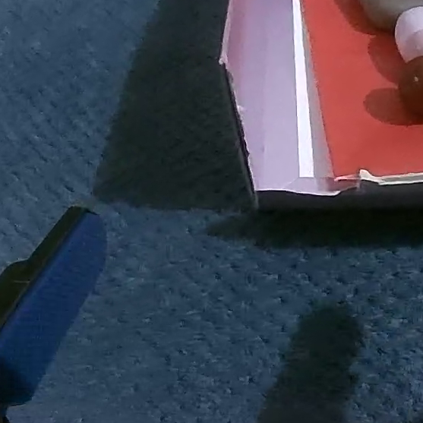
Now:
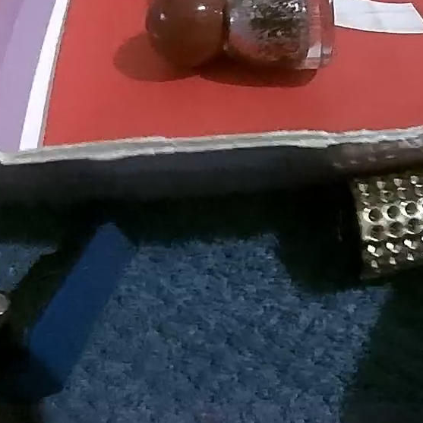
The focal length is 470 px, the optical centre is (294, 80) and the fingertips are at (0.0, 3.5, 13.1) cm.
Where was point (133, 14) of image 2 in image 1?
[367, 72]
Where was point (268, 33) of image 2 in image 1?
out of view
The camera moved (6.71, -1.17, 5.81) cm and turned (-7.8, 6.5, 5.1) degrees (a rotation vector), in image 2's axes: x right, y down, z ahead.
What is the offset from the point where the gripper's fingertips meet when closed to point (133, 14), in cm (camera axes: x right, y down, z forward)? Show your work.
Match in image 1: (367, 72)
Lens distortion: small
Corrected for the turn = (367, 72) rotated by (7.8, -6.5, -5.1) degrees = (310, 4)
Disparity in x = 310 − 133 = 177 px
Pixels from centre = 310 − 294 = 16 px
Depth = (focal length × move right − pixels from centre × move ahead) ÷ disparity = (470 × 6.71 − 16 × 5.81) ÷ 177 = (3153.7 − 92.96) ÷ 177 = 3060.74 ÷ 177 = 17.3 cm
Right of the camera ≈ -6.2 cm
Down from the camera ≈ -2.5 cm
From the fingertips = (right, down, depth) − fingertips = (-6.2, -2.5, 17.3) − (0.0, 3.5, 13.1) = (-6.2, -6.0, 4.2) cm
Between the fingers? no
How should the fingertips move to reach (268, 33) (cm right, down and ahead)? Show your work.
Match in image 1: out of view, so can't triangulate
Estimated depth ≈ 13.6 cm
Right of the camera = (x − centre x) × depth ÷ focal length = (268 − 294) × 13.6 ÷ 470 = -0.8 cm
Down from the camera = (y − centre y) × depth ÷ focal length = (33 − 80) × 13.6 ÷ 470 = -1.4 cm
From the fingertips = (right, down, depth) − fingertips = (-0.8, -1.4, 13.6) − (0.0, 3.5, 13.1) = (-0.8, -4.9, 0.5) cm
Between the fingers? no
